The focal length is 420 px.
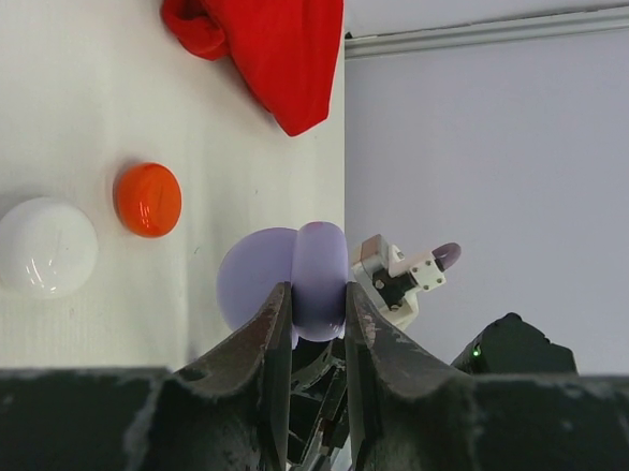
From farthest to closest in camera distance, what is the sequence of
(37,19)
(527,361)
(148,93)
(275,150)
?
(275,150) > (148,93) > (527,361) > (37,19)

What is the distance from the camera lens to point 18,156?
202mm

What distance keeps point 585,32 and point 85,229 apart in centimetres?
86.9

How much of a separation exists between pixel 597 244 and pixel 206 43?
0.758 meters

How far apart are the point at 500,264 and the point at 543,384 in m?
0.839

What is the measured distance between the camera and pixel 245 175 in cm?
42.4

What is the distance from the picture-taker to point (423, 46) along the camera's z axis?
2.657 ft

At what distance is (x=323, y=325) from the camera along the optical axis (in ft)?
0.467

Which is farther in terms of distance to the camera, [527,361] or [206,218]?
[206,218]

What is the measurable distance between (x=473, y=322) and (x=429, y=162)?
0.330 metres

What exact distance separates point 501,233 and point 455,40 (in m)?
0.381

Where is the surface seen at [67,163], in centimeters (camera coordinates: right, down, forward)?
(-13.3, -3.9, 22.7)

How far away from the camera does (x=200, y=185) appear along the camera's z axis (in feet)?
1.141

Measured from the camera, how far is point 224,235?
388 mm

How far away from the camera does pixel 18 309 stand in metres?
0.202

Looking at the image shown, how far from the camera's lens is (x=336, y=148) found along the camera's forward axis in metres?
0.758

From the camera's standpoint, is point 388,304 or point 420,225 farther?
point 420,225

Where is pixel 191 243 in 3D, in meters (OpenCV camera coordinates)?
(-0.098, 0.006, 0.337)

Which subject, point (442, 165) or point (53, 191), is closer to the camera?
point (53, 191)

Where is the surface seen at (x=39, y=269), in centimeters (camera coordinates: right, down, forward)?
(-12.6, 1.6, 19.3)

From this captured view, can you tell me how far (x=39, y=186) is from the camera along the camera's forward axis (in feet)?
0.694

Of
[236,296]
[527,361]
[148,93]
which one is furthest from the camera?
[148,93]

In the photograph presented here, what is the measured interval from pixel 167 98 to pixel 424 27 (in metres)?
0.663
